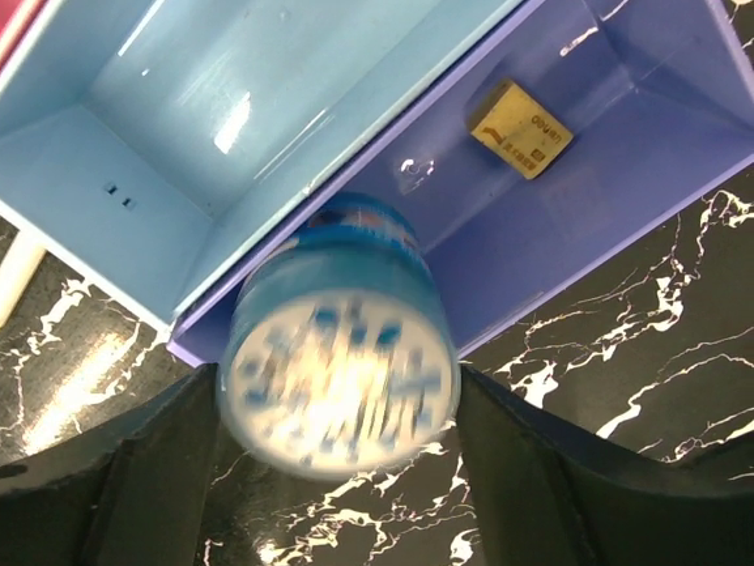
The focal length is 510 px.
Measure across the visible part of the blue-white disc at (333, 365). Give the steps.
Actual size: about 6.4 cm
Opposite edges: (299, 236), (361, 471)
Apparent size = sqrt((361 - 299)^2 + (471 - 236)^2) = 243 px
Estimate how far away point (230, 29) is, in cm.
17.9
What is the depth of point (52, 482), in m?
0.068
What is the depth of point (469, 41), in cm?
11.8
